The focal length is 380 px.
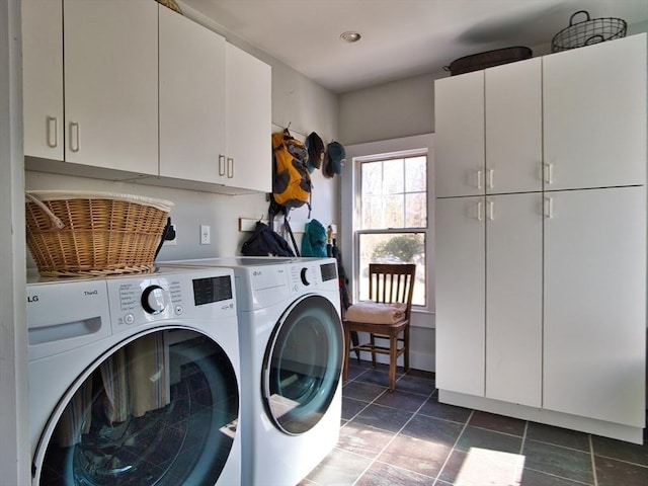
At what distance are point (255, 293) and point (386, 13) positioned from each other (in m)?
1.89

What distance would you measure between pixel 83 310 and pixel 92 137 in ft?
2.66

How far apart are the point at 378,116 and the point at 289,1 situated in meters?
1.43

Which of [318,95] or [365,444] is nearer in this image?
[365,444]

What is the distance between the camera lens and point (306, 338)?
1691mm

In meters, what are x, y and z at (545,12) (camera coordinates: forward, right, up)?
(2.27, 1.33, 1.38)

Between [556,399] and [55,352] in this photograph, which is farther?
[556,399]

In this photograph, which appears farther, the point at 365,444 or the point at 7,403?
the point at 365,444

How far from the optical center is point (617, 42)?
203 cm

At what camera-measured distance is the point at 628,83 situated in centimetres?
200

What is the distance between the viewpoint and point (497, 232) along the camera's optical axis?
7.68 feet

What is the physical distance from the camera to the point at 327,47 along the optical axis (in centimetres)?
265

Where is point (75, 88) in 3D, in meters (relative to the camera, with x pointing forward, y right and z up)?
(1.34, -0.88, 0.54)

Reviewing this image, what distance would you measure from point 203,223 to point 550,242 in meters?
2.02

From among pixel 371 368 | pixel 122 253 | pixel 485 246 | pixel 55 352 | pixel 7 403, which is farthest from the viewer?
pixel 371 368

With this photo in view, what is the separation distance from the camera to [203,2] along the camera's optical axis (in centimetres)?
211

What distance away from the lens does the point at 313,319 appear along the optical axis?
1724mm

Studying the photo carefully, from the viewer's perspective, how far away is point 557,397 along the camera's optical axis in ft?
7.07

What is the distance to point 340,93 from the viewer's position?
3543mm

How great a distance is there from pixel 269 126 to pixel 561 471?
2.31 meters

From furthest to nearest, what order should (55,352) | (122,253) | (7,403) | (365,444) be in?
(365,444)
(122,253)
(55,352)
(7,403)

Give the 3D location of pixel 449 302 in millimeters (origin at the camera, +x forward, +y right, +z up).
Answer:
(2500, 824, -390)

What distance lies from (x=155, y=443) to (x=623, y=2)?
10.3 ft
